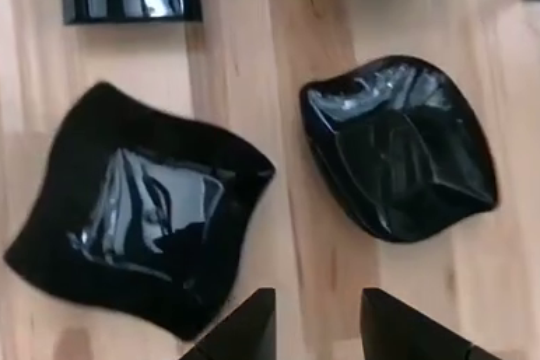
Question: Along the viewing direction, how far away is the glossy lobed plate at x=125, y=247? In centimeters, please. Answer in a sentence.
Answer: Looking through the camera, the glossy lobed plate at x=125, y=247 is about 17.8 cm away.

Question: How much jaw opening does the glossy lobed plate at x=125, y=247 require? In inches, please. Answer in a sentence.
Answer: The width across the glossy lobed plate at x=125, y=247 works out to 3.3 in.

